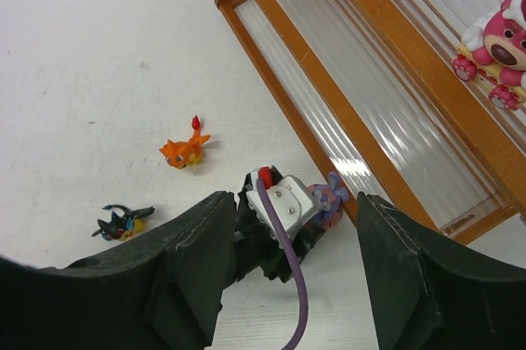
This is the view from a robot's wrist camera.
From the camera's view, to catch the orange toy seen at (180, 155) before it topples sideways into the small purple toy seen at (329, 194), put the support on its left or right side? right
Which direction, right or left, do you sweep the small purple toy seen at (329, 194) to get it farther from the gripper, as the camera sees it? right
